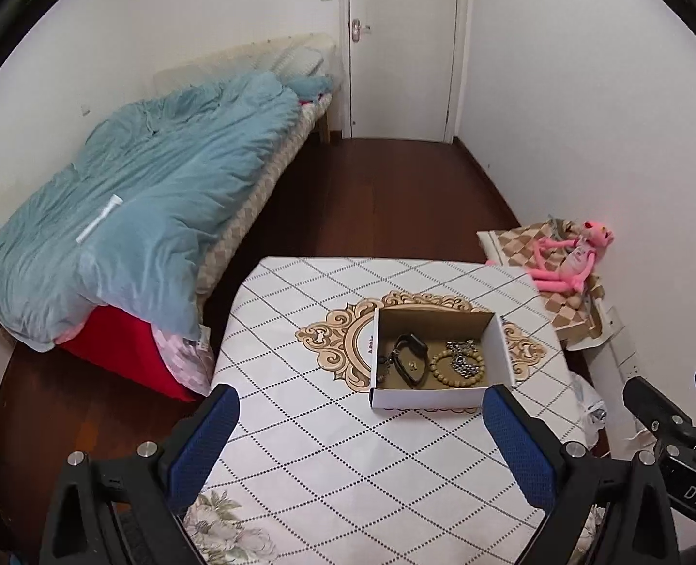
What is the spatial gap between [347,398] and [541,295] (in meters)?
0.734

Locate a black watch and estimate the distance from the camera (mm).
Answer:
(413, 363), 415 mm

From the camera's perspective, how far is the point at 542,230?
2.996 ft

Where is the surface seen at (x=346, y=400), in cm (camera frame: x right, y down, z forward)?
(-0.2, 16.0, 38.2)

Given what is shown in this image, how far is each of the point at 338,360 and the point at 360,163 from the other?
1.780m

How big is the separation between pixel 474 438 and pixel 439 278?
0.295 meters

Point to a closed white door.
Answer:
(400, 52)

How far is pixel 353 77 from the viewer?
190.0 centimetres

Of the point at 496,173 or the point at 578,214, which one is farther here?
the point at 496,173

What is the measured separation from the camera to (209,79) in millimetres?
1632

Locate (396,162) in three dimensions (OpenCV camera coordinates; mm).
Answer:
(329, -840, 1941)

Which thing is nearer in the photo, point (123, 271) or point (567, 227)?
point (123, 271)

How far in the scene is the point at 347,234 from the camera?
4.503 ft

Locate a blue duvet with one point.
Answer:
(153, 198)

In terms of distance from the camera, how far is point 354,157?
6.569 feet

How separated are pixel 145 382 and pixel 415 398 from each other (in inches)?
26.67

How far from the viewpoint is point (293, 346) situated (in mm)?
446

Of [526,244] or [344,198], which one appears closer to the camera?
[526,244]

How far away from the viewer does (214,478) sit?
11.69 inches

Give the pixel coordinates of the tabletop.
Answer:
[308, 454]

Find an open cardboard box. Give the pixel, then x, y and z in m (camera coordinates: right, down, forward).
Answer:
[433, 397], at (0.104, 0.139, 0.331)

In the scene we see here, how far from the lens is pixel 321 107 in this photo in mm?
1590

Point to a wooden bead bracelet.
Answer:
(453, 367)
